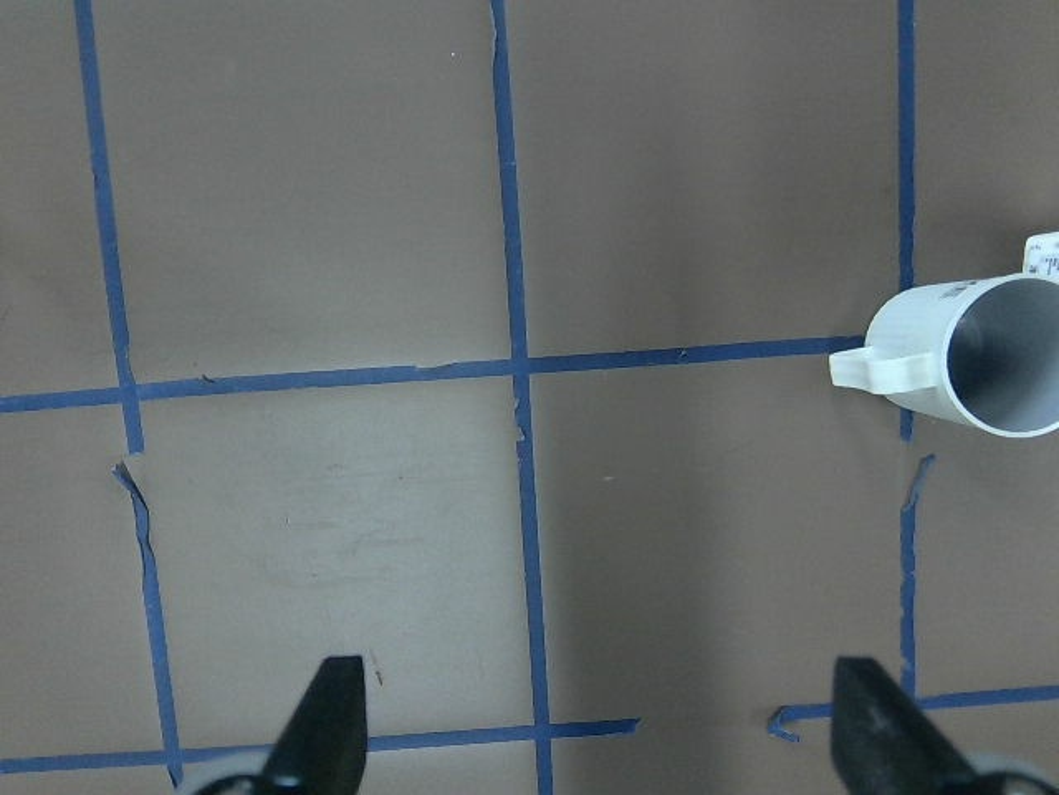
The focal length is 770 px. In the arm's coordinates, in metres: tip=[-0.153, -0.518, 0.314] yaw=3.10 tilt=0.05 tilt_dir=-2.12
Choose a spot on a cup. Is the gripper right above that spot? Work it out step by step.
Cup: at (962, 351)
Spot straight below the gripper: (544, 458)
Error right in the image ≈ 0.260 m
Error up in the image ≈ 0.062 m
Image right, in the arm's axes = (cos(yaw), sin(yaw)) = (cos(3.10), sin(3.10)) = (-0.999, 0.042)
Image up, in the arm's axes = (-sin(yaw), cos(yaw)) = (-0.042, -0.999)
Move = error right * image right + error up * image up = 0.260 * (-0.999, 0.042) + 0.062 * (-0.042, -0.999) = (-0.262, -0.051) m
Goal = tip + move = (-0.153, -0.518) + (-0.262, -0.051) = (-0.415, -0.569) m
Distance to move = sqrt((-0.262)^2 + (-0.051)^2) = 0.267 m
Lined up (within 0.02 m)? 0.267 >= 0.02, so no
